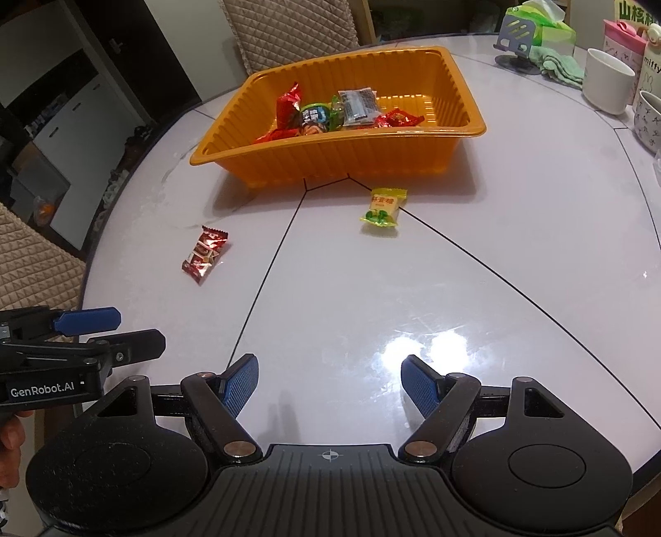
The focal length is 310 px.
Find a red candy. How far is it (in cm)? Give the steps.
Location: (212, 239)
Edges: (191, 276), (216, 229)
Size in pixels = √((216 − 191)² + (276 − 229)²) = 53 px
Real size ≈ 5.2 cm
Depth = focal length × real size ÷ size in pixels = 310 × 5.2 ÷ 53 = 30.4 cm
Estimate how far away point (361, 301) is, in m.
0.234
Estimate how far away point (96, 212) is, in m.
1.798
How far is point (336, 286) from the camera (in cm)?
24.5
